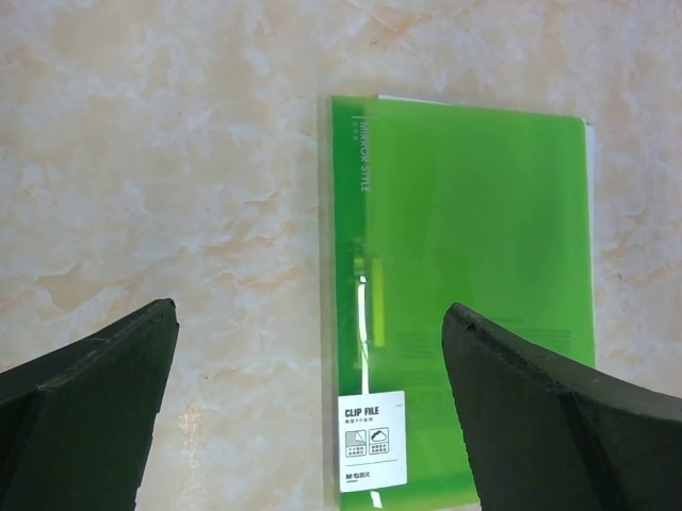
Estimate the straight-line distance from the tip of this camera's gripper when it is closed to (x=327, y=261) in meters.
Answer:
0.207

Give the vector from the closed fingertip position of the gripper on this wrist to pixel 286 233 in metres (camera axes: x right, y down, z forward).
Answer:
(-0.030, -0.036, 0.197)

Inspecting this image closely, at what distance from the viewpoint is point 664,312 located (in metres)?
0.455

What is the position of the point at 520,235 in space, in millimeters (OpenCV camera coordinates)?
(153, -17, 407)

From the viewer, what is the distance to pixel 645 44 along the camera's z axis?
1.498 ft

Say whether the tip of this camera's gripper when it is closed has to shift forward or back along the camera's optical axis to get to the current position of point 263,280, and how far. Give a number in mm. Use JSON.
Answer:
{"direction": "forward", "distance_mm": 191}

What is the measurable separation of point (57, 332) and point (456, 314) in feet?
0.909

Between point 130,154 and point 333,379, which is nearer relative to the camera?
point 130,154

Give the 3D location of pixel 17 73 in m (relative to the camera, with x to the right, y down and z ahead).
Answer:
(-0.219, -0.123, 0.292)

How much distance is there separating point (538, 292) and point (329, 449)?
0.222 m

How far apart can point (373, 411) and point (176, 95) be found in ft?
0.900

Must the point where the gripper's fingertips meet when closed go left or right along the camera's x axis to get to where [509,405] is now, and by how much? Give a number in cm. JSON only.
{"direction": "right", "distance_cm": 4.8}

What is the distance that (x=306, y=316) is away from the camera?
349 millimetres

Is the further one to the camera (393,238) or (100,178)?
(393,238)

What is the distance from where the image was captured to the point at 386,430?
1.147 ft

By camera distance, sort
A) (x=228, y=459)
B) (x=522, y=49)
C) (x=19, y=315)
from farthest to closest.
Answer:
(x=522, y=49) → (x=228, y=459) → (x=19, y=315)

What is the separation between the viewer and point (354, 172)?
0.363 m

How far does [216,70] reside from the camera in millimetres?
333

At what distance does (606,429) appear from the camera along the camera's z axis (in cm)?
6.9

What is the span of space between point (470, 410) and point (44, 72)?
0.337 metres

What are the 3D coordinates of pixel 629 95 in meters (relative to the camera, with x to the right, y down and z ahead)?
(0.268, -0.150, 0.449)

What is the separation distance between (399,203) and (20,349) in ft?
0.958

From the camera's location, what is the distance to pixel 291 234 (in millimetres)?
347

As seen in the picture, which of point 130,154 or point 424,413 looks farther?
point 424,413

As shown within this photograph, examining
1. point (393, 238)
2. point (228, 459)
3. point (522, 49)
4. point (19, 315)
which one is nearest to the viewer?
point (19, 315)

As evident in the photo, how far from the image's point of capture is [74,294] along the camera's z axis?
0.300m

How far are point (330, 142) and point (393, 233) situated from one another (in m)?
0.087
